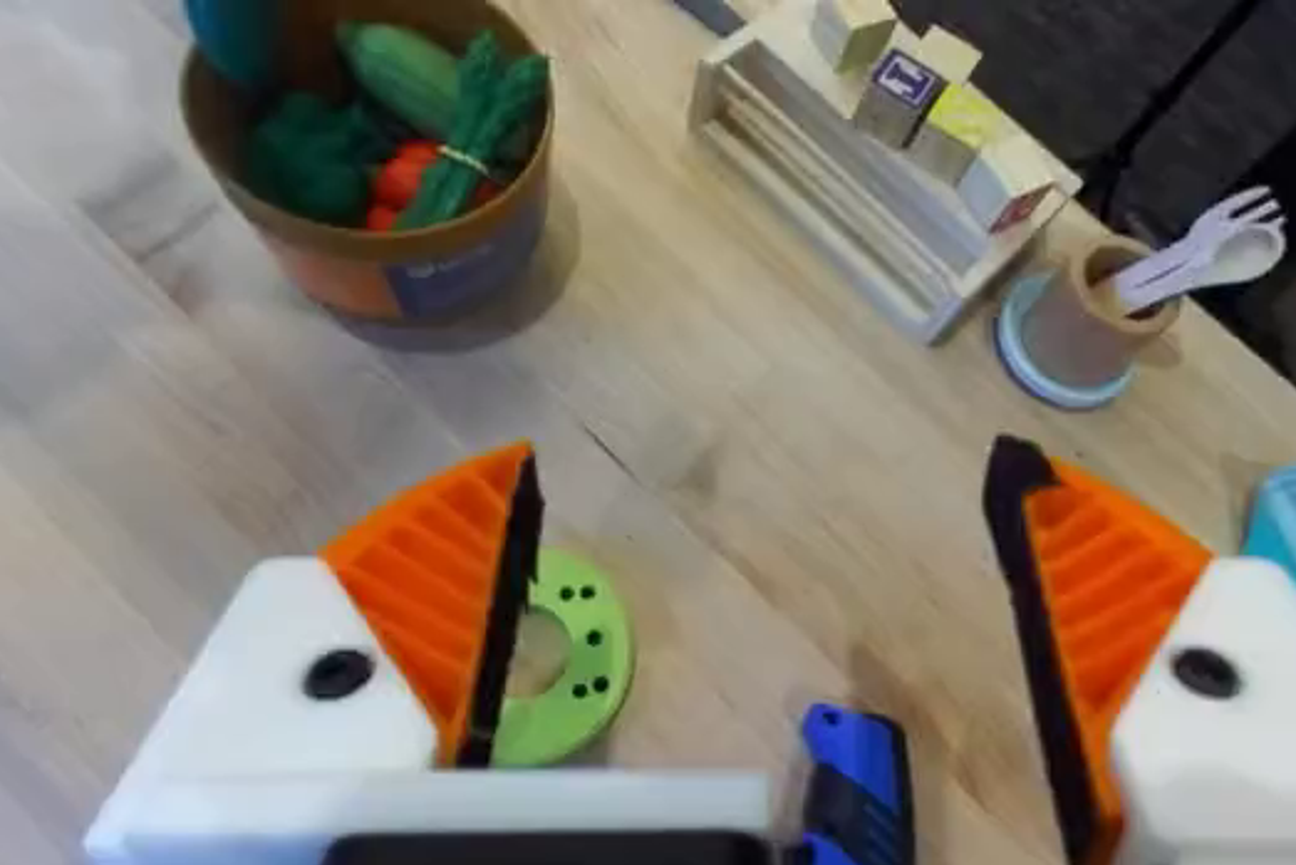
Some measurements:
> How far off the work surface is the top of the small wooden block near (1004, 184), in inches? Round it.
~3 inches
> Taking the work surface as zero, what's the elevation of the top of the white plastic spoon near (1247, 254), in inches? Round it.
~4 inches
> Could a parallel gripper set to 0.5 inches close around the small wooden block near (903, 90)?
nope
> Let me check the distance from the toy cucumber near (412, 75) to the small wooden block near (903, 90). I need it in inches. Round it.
~9 inches
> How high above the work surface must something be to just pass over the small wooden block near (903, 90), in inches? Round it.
~3 inches
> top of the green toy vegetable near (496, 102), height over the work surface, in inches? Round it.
~4 inches
